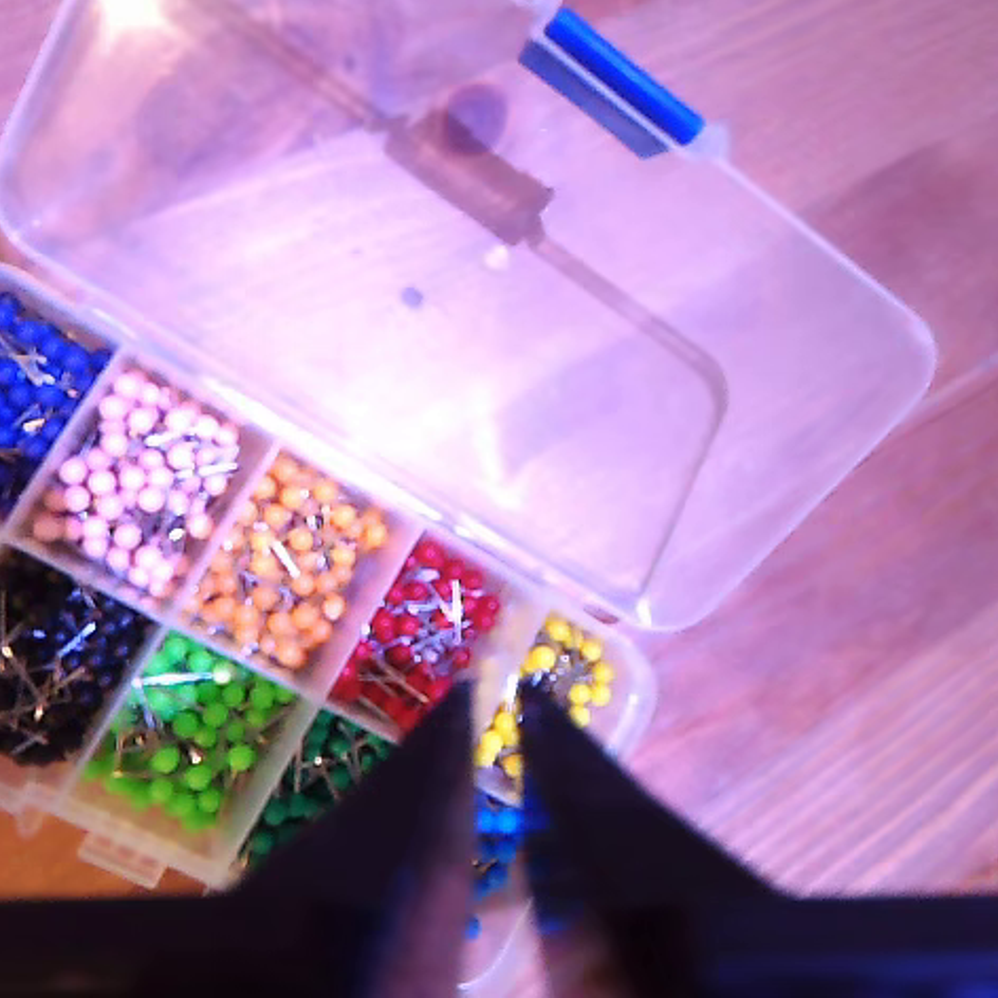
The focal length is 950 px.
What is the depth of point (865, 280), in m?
0.193
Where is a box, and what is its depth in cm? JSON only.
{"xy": [567, 358], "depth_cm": 17.4}
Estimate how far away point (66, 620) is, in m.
0.142
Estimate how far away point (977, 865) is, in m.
0.205
